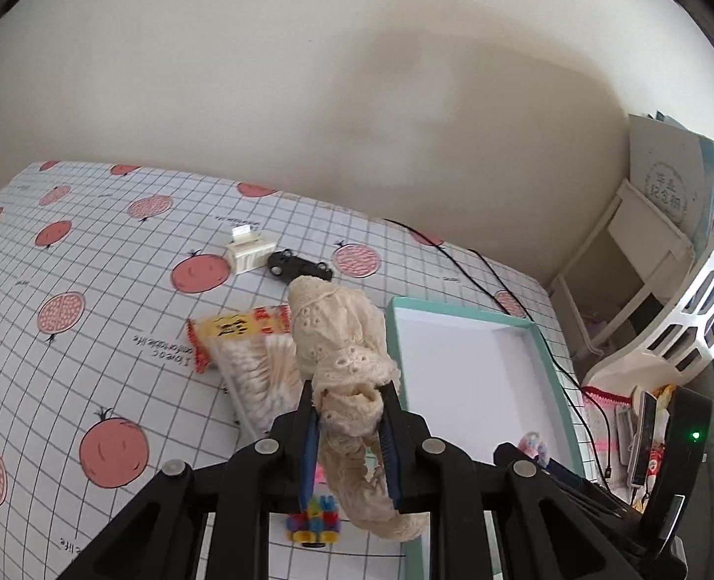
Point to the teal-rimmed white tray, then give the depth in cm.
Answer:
(461,311), 35.7 cm

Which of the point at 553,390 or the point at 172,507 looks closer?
the point at 172,507

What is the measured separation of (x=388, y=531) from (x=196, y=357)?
0.209 m

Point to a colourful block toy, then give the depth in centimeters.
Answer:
(315, 521), 15.5 centimeters

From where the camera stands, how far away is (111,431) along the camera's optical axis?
0.560 feet

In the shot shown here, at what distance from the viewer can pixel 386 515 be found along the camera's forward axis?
0.096 meters

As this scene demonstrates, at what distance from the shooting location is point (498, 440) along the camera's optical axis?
0.271m

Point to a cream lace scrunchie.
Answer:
(337, 338)

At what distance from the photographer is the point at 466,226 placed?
22.52 inches

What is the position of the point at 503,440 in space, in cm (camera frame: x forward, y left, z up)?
(27.2, -16.1, -15.9)

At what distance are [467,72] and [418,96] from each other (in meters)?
0.095

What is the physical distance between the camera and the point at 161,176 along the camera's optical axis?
43.2 centimetres

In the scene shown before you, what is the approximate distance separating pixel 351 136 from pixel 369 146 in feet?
0.116

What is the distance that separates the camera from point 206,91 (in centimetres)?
41.6

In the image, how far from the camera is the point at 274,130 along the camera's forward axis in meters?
0.475

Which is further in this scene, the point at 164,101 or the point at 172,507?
the point at 164,101

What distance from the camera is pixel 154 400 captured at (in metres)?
0.205

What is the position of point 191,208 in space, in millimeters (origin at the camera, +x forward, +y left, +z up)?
(393, 244, 126)

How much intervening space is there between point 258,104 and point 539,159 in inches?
20.11

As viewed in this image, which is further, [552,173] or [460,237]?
[460,237]
